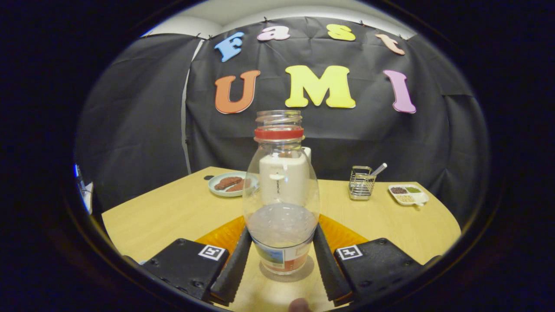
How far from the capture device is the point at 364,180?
38.4 cm

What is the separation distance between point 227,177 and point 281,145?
550 mm

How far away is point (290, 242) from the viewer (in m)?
0.092

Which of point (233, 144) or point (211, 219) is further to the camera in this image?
point (233, 144)

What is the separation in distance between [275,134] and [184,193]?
0.567 metres

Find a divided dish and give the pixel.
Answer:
(408, 194)

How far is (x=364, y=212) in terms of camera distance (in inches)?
12.25

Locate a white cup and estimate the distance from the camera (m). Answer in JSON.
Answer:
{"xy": [284, 175], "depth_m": 0.088}

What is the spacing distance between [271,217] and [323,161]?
59.4 centimetres

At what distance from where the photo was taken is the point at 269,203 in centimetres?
9.1

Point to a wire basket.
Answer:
(361, 183)

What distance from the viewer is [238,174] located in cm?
61.2

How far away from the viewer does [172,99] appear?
75.1cm

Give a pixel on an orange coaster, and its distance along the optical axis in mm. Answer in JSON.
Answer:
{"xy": [342, 234], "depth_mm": 94}

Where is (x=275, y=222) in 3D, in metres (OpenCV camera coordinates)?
(-0.005, 0.049, 0.091)

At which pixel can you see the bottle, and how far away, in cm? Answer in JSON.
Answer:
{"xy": [281, 195], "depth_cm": 8.9}

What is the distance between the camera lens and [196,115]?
85.6 centimetres

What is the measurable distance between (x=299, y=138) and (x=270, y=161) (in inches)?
1.04

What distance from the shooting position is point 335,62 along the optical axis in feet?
1.756

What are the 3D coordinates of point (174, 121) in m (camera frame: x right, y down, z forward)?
(-0.822, -0.345, 0.813)

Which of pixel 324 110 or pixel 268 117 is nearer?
pixel 268 117

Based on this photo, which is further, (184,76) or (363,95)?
(184,76)
